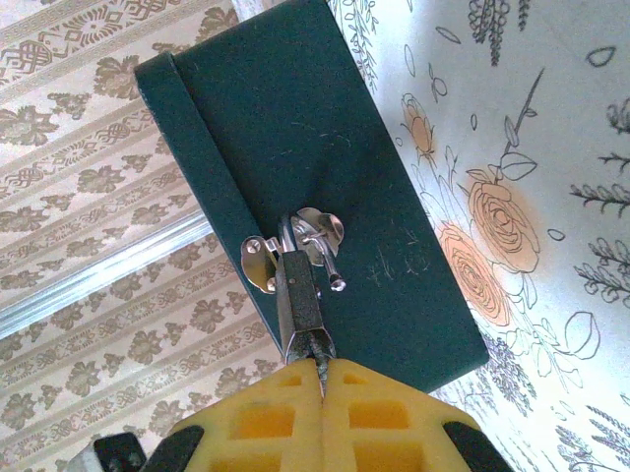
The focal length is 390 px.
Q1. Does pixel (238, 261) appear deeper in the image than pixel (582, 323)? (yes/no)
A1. Yes

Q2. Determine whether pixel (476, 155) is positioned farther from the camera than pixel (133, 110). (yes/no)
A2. No

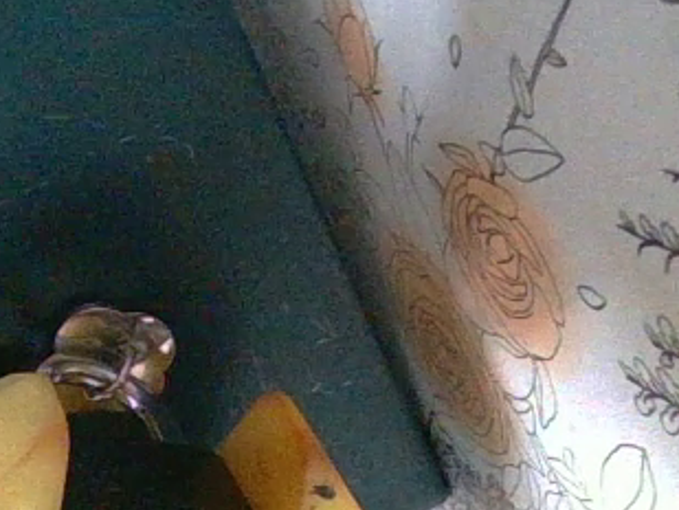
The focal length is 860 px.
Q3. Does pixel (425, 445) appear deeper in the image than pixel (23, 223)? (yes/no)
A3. Yes

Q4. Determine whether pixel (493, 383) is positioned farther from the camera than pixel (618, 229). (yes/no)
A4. Yes

